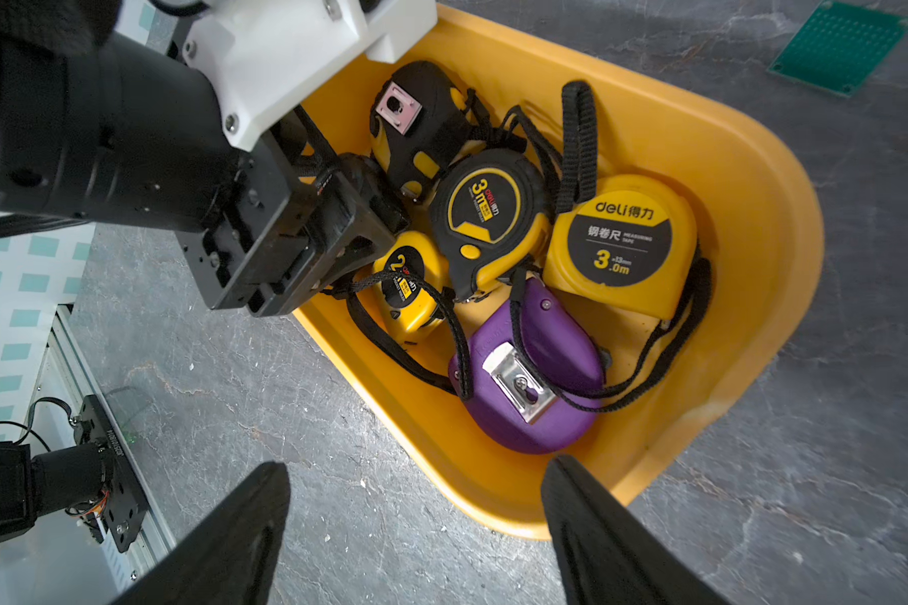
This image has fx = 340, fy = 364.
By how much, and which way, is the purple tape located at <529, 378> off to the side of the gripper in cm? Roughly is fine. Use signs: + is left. -5
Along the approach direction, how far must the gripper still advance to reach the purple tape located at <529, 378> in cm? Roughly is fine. 6
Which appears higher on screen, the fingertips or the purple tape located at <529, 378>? the purple tape located at <529, 378>
